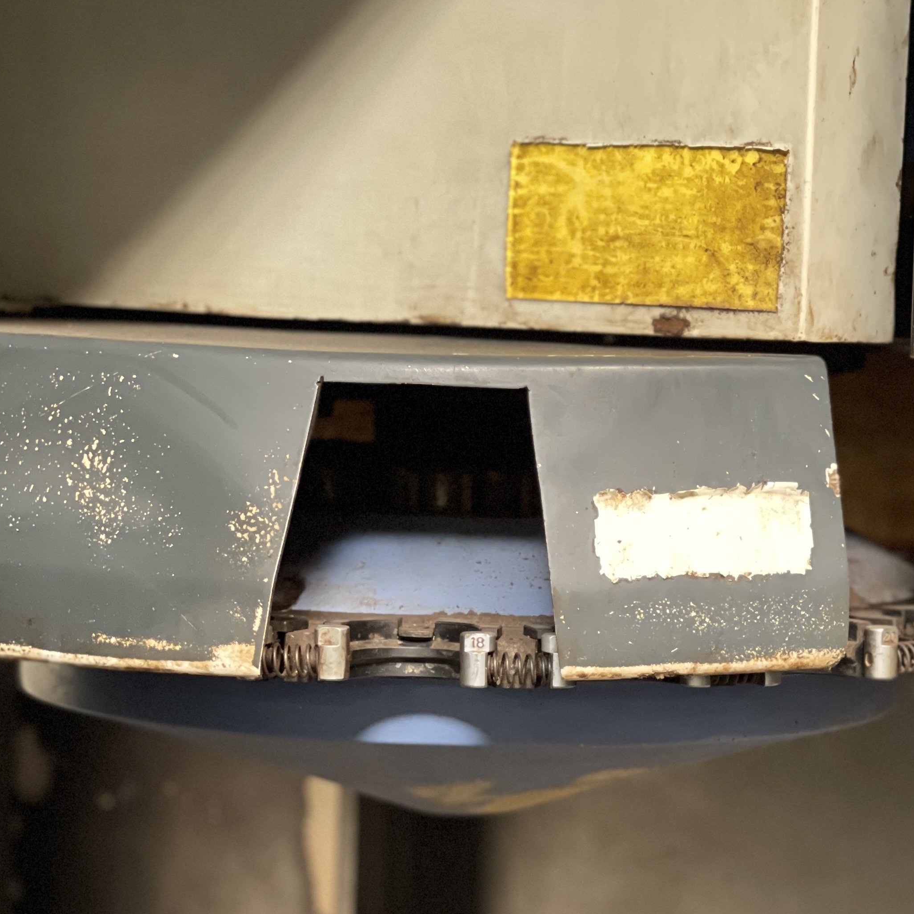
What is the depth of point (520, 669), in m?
1.492
